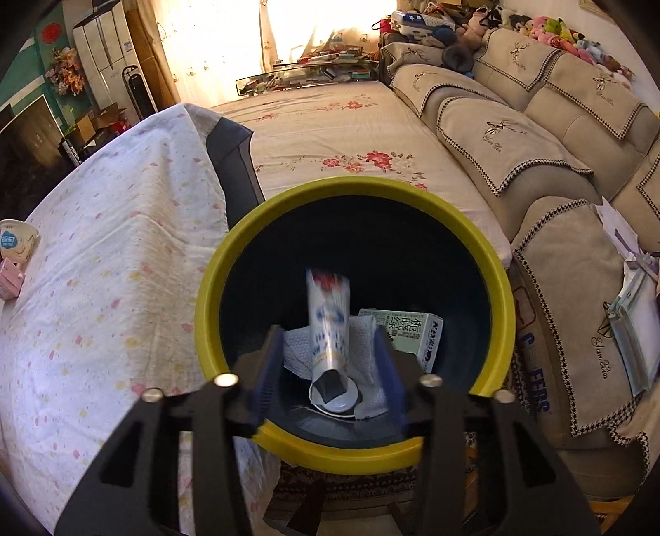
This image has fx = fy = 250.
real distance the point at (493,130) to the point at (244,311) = 99.9 cm
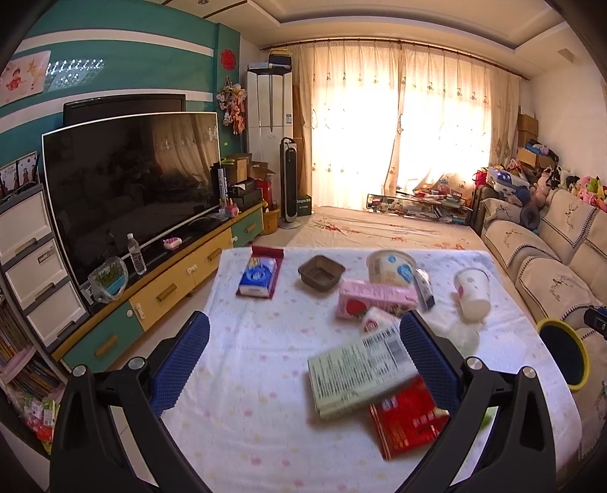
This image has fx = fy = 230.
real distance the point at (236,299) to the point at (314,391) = 22.0 cm
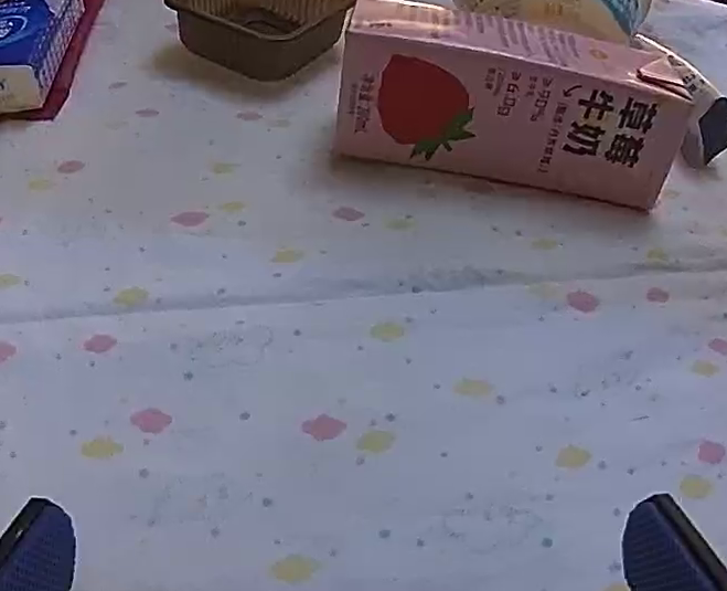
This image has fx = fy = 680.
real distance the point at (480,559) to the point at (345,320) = 7.4 cm
